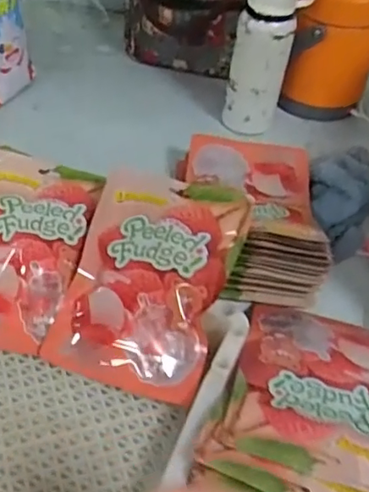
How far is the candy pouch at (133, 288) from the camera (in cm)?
54.2
